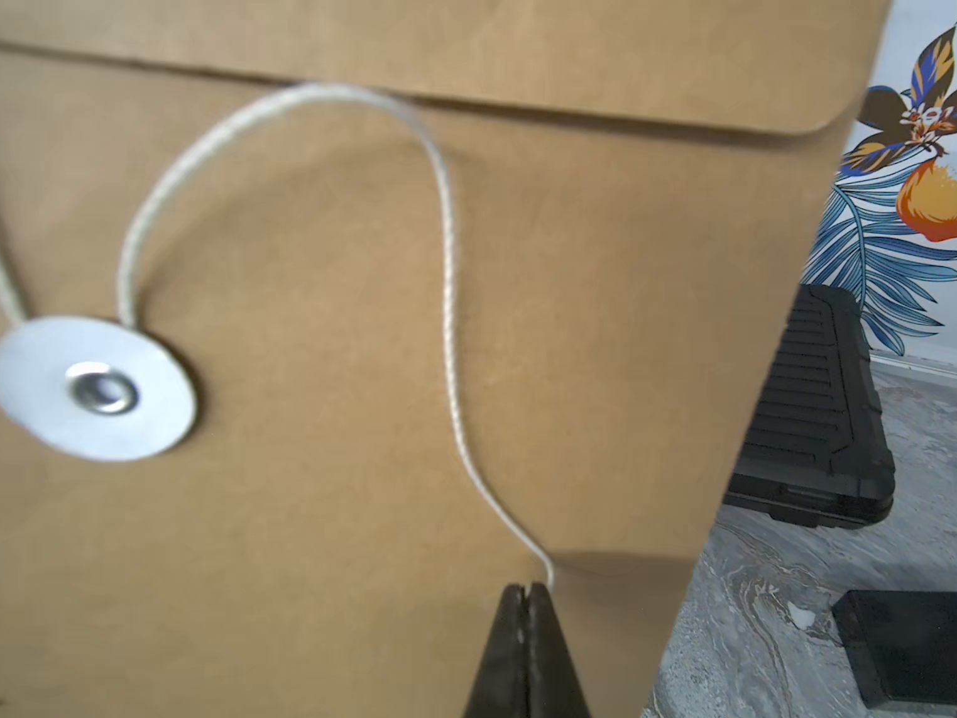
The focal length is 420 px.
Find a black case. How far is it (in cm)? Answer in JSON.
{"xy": [820, 417], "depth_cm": 41.7}
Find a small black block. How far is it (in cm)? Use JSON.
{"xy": [944, 647], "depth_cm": 31.8}
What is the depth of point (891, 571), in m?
0.393
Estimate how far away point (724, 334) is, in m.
0.070
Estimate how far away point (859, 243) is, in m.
0.494
